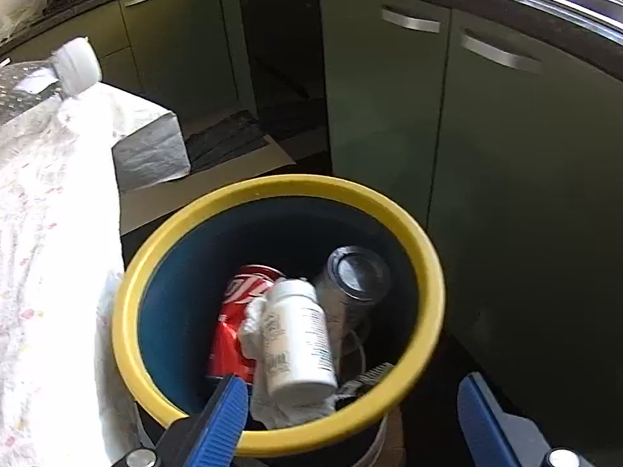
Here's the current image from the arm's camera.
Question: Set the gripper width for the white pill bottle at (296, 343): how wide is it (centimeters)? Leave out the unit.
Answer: 4.2

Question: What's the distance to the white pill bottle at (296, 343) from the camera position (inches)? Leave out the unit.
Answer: 9.6

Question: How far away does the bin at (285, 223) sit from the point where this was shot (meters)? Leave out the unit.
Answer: 0.331

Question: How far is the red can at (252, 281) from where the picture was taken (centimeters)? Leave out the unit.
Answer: 31.8

